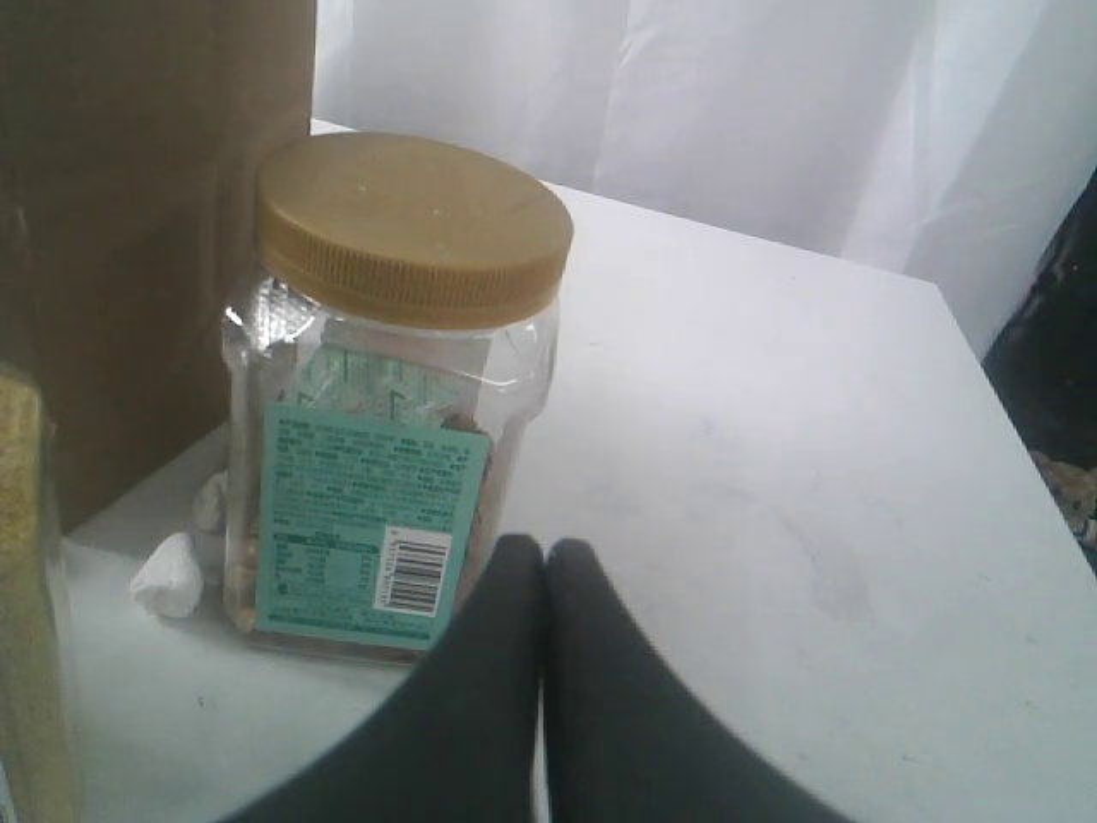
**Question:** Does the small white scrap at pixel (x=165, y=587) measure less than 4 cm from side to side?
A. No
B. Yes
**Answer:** B

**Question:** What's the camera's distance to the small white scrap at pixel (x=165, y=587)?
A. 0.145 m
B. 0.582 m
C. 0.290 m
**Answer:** C

